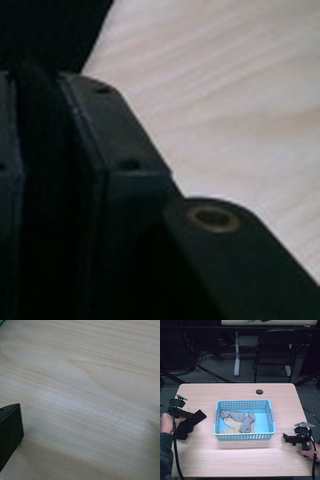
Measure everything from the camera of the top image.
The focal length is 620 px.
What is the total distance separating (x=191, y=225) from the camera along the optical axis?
0.264ft

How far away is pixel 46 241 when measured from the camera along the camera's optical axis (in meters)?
0.09

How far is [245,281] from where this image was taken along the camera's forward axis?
7.1 centimetres

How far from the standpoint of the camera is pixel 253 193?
208mm

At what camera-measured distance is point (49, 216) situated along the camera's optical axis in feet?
0.31

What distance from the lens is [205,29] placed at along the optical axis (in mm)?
207

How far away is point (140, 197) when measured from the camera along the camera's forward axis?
8.7 centimetres

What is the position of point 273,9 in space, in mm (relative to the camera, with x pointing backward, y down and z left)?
(-216, -49, -35)

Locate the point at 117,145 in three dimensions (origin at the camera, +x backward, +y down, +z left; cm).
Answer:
(-9.3, -0.2, 0.6)

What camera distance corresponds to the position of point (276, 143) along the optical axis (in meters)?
0.21

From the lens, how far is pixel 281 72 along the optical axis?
215mm

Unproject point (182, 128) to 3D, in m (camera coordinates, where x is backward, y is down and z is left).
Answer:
(-0.201, -0.010, -0.006)

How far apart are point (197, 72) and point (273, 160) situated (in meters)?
0.04
